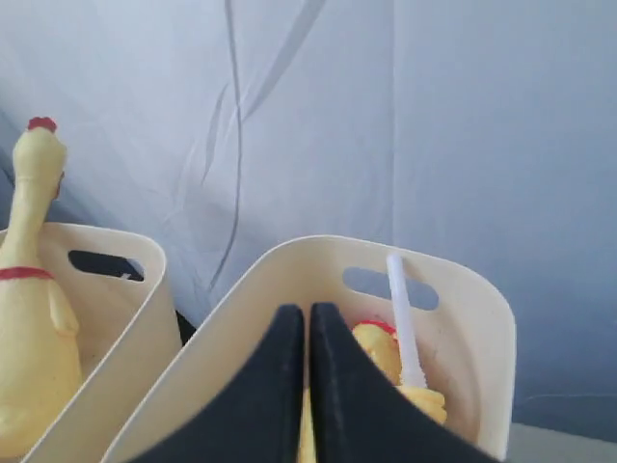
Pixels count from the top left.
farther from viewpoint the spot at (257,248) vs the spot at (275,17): the spot at (257,248)
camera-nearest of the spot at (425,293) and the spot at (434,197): the spot at (425,293)
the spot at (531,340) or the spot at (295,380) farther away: the spot at (531,340)
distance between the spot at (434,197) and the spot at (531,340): 196 mm
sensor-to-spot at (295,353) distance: 91 mm
